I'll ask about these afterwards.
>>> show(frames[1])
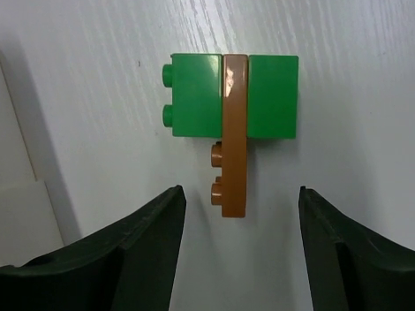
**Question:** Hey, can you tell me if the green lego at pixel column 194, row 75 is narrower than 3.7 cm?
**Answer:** Yes

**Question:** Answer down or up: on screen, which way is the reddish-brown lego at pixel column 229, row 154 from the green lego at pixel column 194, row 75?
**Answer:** Down

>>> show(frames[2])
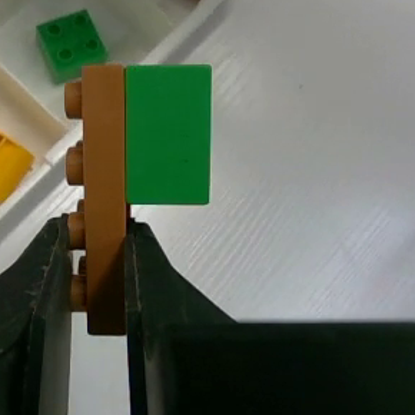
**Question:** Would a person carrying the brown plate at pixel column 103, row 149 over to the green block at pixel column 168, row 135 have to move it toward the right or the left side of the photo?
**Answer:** Right

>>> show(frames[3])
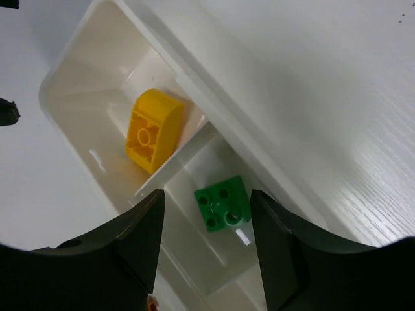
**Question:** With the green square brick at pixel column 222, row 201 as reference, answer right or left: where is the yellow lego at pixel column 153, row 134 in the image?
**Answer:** Left

